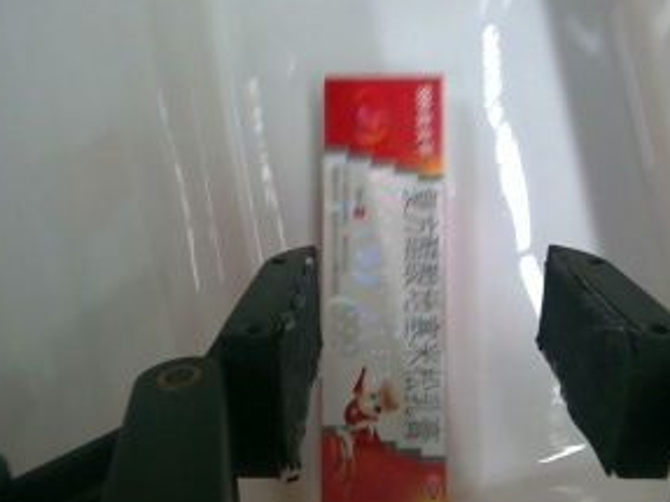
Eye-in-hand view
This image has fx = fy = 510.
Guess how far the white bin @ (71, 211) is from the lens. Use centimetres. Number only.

20.9

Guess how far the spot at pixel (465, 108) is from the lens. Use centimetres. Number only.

19.0

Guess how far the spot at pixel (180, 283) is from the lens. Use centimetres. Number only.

20.1

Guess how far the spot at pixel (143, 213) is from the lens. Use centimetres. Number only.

20.5

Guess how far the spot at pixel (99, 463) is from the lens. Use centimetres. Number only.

6.6

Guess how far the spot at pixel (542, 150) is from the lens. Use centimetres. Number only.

18.6

